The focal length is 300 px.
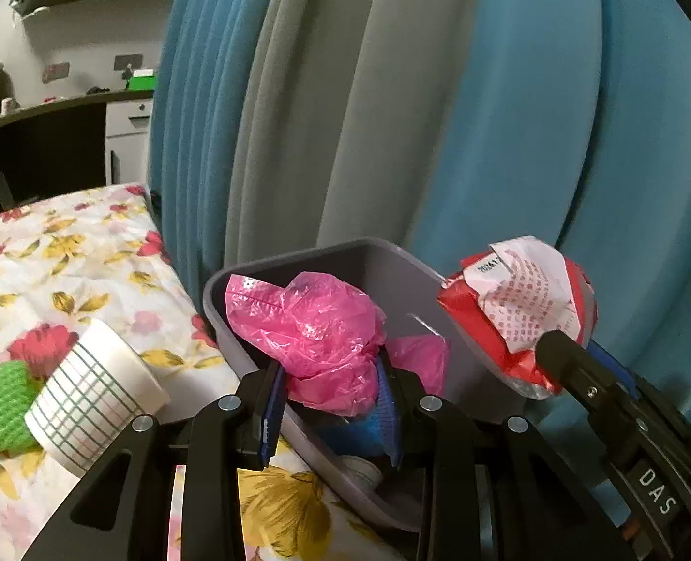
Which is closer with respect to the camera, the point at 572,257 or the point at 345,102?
the point at 572,257

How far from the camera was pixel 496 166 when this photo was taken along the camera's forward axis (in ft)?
0.78

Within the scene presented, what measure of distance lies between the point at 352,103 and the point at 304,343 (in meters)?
0.28

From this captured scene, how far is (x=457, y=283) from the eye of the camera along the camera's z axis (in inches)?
4.68

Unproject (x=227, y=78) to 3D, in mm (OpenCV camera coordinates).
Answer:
(-174, -306, 341)

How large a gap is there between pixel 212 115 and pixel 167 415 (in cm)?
45.0

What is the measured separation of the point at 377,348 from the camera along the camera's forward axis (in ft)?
0.35

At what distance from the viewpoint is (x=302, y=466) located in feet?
0.49

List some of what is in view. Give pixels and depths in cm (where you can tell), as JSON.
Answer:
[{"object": "floral bedsheet", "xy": [68, 268]}, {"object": "crumpled pink plastic bag", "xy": [315, 336], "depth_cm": 9.7}, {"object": "desk", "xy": [44, 113]}, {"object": "wrapper", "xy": [518, 302], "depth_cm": 10.7}, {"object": "grey bin", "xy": [383, 254], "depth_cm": 33.7}]

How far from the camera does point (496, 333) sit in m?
0.11

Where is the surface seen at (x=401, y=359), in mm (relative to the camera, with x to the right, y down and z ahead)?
(26, 37, 132)

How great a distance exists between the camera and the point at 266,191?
36.4 cm

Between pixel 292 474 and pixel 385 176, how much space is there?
29.0 centimetres

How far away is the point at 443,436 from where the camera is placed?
2.49 inches

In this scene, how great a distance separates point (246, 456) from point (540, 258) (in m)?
0.13

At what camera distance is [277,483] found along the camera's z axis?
13.5 cm

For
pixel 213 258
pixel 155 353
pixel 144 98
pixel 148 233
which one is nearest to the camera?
pixel 155 353

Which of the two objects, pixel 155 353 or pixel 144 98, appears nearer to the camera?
pixel 155 353
